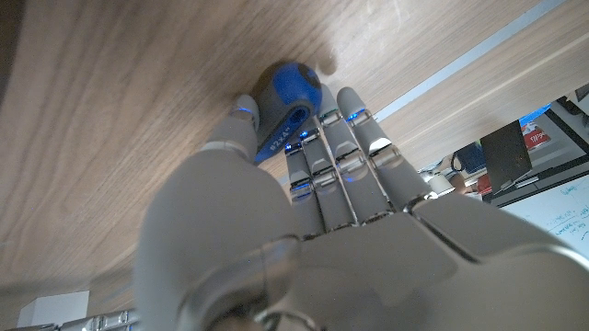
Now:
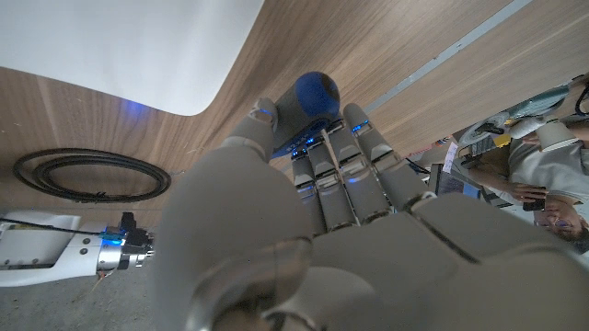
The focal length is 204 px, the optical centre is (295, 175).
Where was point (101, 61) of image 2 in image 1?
out of view
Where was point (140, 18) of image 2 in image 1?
out of view
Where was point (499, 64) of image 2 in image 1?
[409, 138]
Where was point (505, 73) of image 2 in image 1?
[413, 145]
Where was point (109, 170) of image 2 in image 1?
out of view
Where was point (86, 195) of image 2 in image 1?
out of view
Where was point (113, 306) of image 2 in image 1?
out of view
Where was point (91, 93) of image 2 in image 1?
out of view
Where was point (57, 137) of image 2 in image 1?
out of view
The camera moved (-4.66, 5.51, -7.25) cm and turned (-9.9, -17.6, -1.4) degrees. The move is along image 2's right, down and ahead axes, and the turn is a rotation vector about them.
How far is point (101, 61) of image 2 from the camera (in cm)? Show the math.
In image 1: out of view, so can't triangulate
Estimated depth ≈ 17.8 cm
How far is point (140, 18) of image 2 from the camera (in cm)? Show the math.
In image 1: out of view, so can't triangulate
Estimated depth ≈ 15.6 cm
